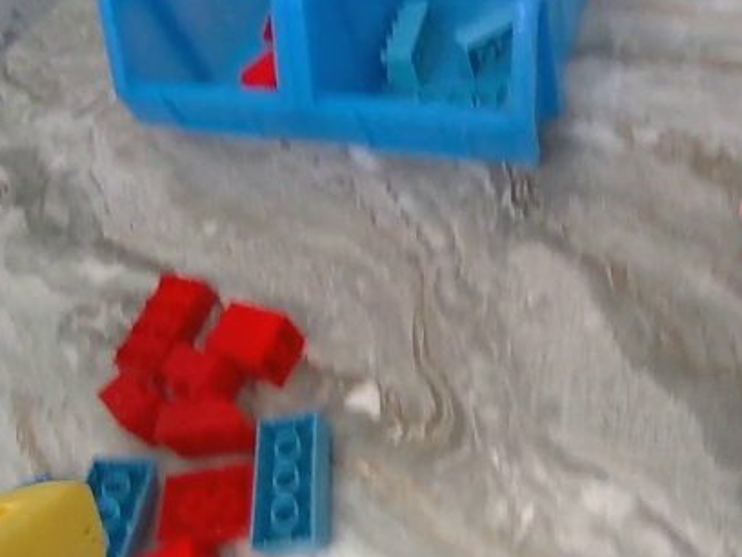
The glossy light-blue four-stud lego at (124, 485) sits 14 inches from the camera.
From where the picture was taken, the blue brick at (295, 485) is about 13 inches away.
